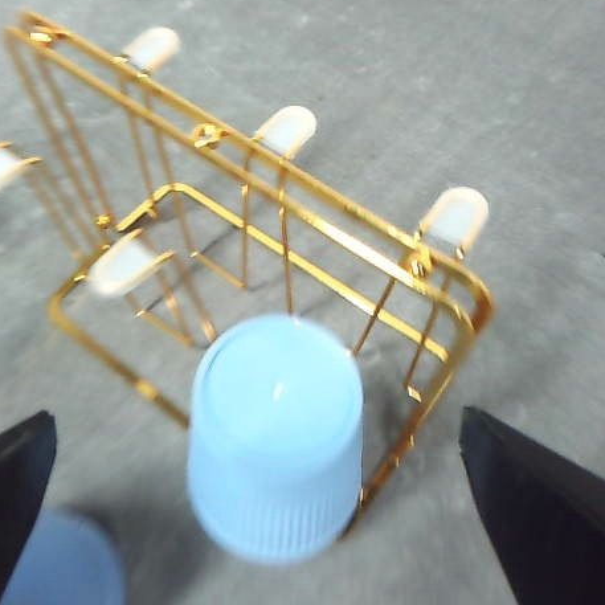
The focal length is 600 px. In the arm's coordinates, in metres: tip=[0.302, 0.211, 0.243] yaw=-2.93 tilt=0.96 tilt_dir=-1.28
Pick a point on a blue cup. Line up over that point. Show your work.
Blue cup: at (276, 433)
Spot straight below the gripper: (289, 520)
Gap right in the image: about -0.003 m
Gap up in the image: about 0.021 m
Image right, in the arm's axes = (cos(yaw), sin(yaw)) = (cos(-2.93), sin(-2.93)) = (-0.978, -0.210)
Image up, in the arm's axes = (-sin(yaw), cos(yaw)) = (0.210, -0.978)
Move = gap right * image right + gap up * image up = -0.003 * (-0.978, -0.210) + 0.021 * (0.210, -0.978) = (0.007, -0.020) m
Goal = tip + move = (0.302, 0.211) + (0.007, -0.020) = (0.309, 0.191) m
Distance to move = sqrt(0.007^2 + (-0.020)^2) = 0.021 m
Already lined up (within 0.02 m)? 0.021 >= 0.02, so no
